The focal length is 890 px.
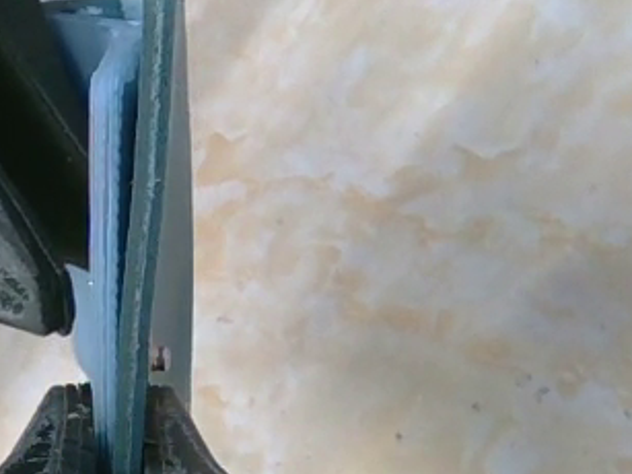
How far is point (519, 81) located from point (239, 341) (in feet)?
0.441

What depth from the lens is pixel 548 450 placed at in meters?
0.239

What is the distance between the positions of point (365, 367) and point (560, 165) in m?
0.085

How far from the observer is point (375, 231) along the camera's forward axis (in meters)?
0.321

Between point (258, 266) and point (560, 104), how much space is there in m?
0.127

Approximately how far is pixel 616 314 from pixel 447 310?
0.172ft

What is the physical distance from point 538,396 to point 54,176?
0.142 meters

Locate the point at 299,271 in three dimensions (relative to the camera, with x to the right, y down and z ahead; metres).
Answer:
(-0.007, 0.013, 0.339)

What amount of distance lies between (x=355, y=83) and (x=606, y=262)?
149mm

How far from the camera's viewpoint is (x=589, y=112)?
0.933 ft

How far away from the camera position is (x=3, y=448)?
0.429m

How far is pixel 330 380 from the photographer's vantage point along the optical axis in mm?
302

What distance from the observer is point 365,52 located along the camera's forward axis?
376 millimetres

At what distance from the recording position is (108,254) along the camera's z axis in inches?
4.39

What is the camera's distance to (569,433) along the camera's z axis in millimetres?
238

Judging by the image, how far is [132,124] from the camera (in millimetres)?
110

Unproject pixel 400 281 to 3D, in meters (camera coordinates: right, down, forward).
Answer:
(0.026, 0.015, 0.302)

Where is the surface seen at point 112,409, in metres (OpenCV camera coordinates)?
(-0.026, 0.022, 0.112)
